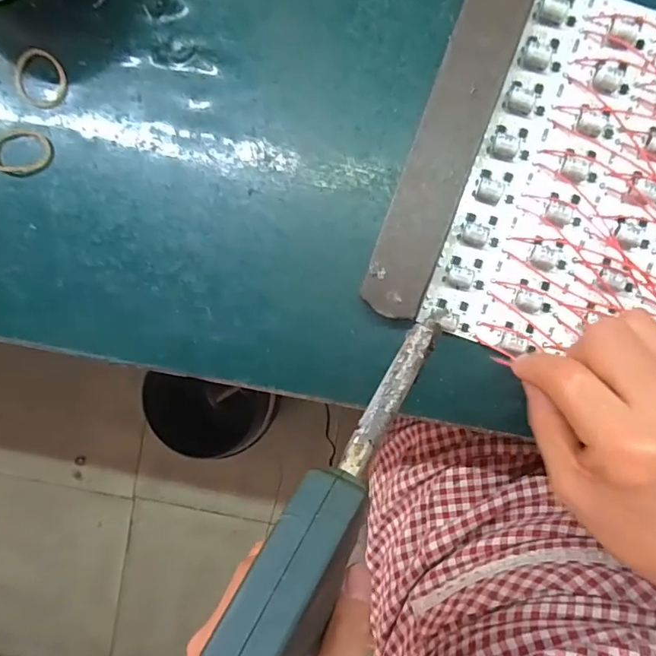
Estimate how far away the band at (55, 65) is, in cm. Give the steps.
Edge pixels: (41, 49), (41, 109)
Actual size ≈ 3.4 cm
Apparent size = 109 − 49 = 60 px
Focal length ≈ 490 px
Depth = focal length × actual size / apparent size = 490 × 3.4 / 60 = 27.8 cm
